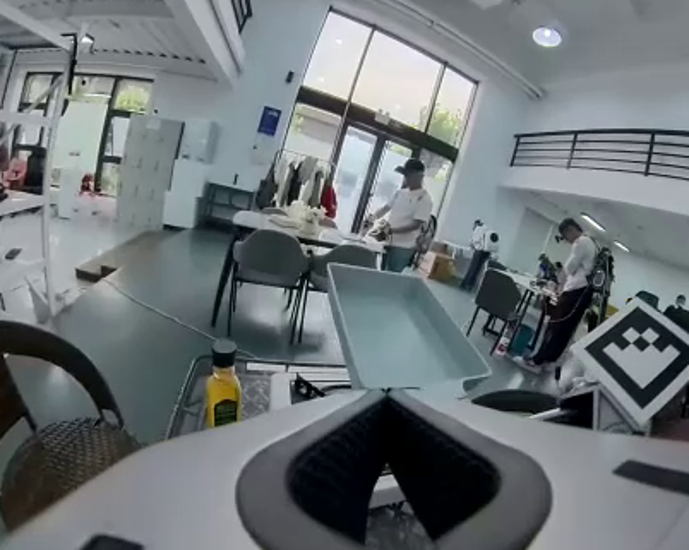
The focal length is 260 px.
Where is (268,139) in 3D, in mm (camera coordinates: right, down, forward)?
(-1318, -2227, 3985)

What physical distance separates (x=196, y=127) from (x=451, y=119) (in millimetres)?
4755

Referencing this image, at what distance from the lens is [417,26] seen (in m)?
3.623

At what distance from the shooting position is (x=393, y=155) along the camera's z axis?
461.8 cm

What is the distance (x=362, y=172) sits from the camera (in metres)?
4.658

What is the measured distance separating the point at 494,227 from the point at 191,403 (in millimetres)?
6123

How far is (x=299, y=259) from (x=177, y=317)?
41.09 inches

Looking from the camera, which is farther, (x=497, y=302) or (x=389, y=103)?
(x=389, y=103)

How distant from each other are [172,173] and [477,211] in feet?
18.667

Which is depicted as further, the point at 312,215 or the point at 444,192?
the point at 444,192

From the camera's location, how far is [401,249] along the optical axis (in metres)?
2.129

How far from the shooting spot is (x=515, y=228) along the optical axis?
5.298 metres

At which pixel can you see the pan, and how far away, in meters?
[405,329], 0.369 meters

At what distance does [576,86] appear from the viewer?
3.150 metres

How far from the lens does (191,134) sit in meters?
3.496

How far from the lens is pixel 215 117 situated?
368.2 centimetres

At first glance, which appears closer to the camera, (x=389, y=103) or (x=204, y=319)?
(x=204, y=319)

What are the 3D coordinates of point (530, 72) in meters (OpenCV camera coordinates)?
(3.887, -4.412, 3.780)
